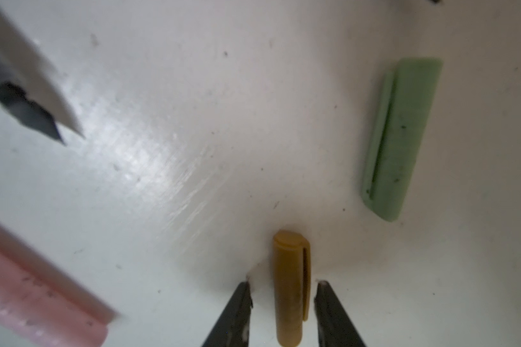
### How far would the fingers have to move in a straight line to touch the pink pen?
Approximately 0.079 m

